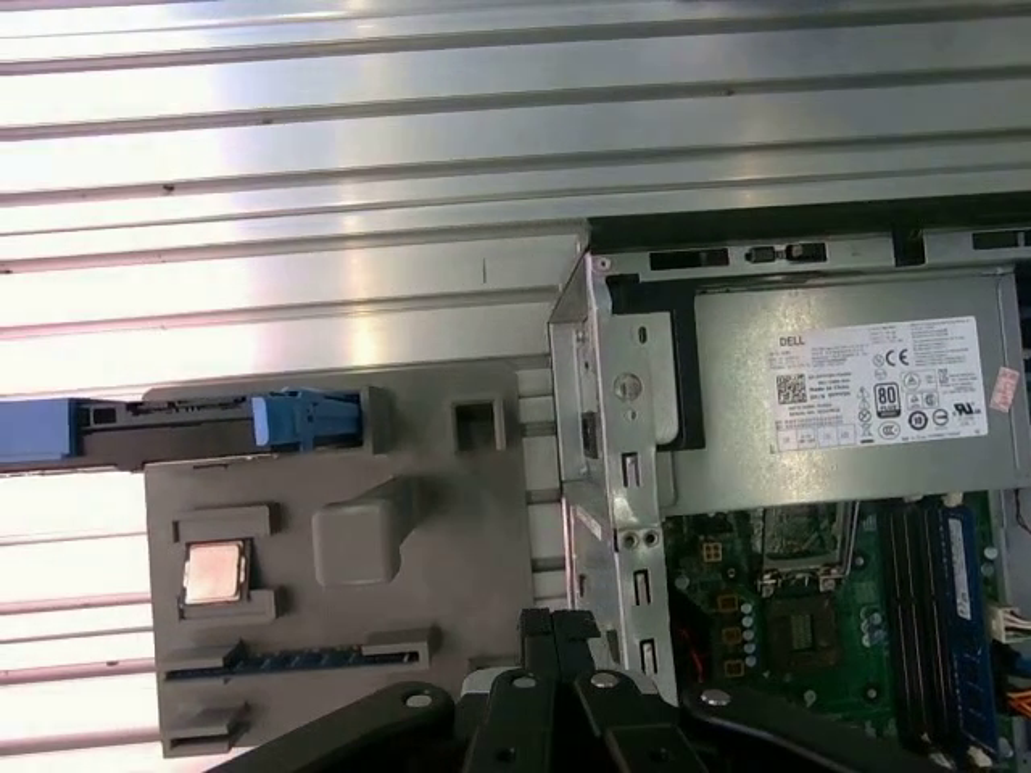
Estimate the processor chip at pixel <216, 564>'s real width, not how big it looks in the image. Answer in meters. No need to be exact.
It's about 0.03 m across.
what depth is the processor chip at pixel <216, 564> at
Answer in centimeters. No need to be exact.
Roughly 36 cm.
